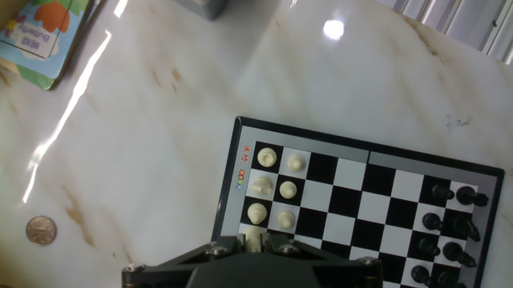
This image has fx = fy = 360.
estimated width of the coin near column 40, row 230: 2.6 centimetres.
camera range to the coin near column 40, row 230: 30.4 centimetres.
